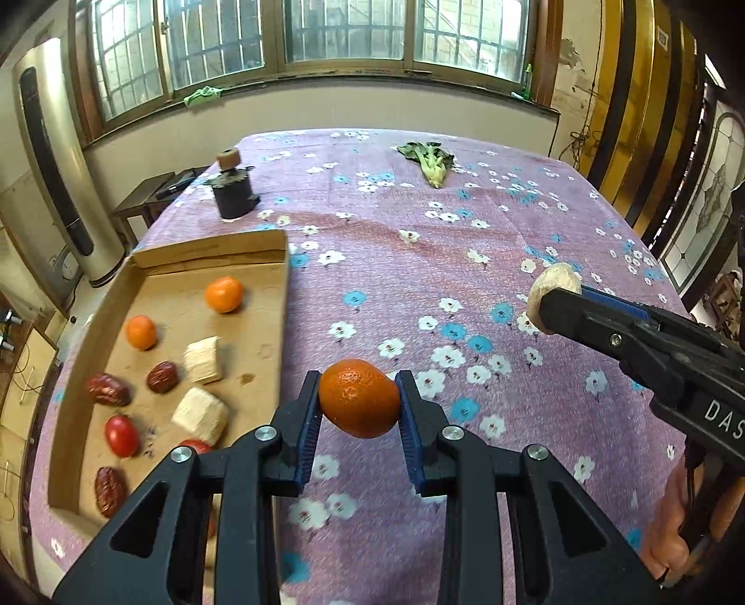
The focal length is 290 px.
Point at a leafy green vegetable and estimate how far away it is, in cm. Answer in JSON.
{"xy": [433, 158], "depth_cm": 44.1}
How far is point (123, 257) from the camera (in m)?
1.471
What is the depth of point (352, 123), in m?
1.131
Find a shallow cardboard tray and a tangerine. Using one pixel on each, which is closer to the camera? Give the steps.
Shallow cardboard tray: at (161, 284), depth ≈ 27.3 cm
Tangerine: at (358, 398), depth ≈ 9.8 cm
Depths: 9.8 < 27.3
Closer to the camera: tangerine
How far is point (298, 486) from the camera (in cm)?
6.5
